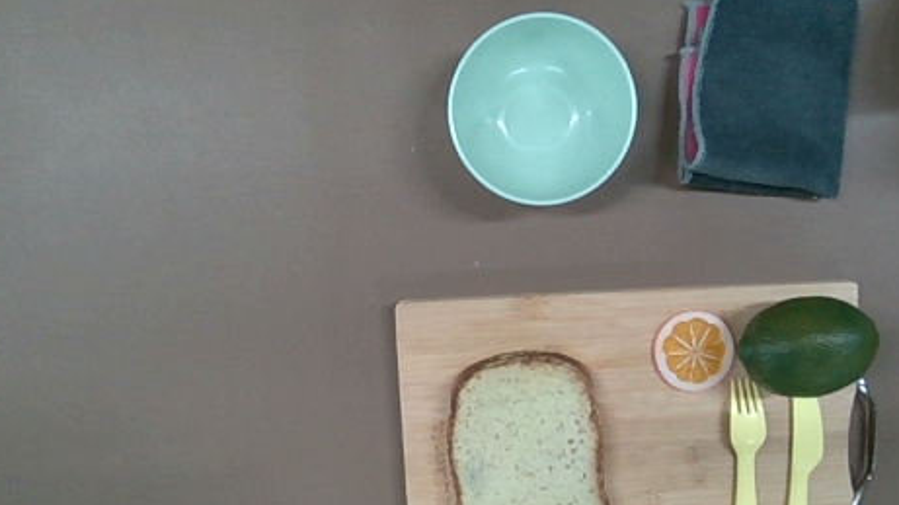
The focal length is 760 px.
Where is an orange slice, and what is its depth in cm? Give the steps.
Location: (693, 349)
Edges: (694, 310), (694, 390)
Size in the image = 390 - 310 = 80 px
True size ~ 5.7 cm
Distance from the camera = focal length * true size / size in the image = 760 * 5.7 / 80 = 54.1 cm
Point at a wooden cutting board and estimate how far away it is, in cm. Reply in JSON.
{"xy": [671, 459], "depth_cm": 54.9}
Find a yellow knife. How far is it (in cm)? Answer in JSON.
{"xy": [806, 408], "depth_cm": 53.9}
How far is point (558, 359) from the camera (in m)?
0.529
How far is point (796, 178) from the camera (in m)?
0.511
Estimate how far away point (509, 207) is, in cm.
54.0
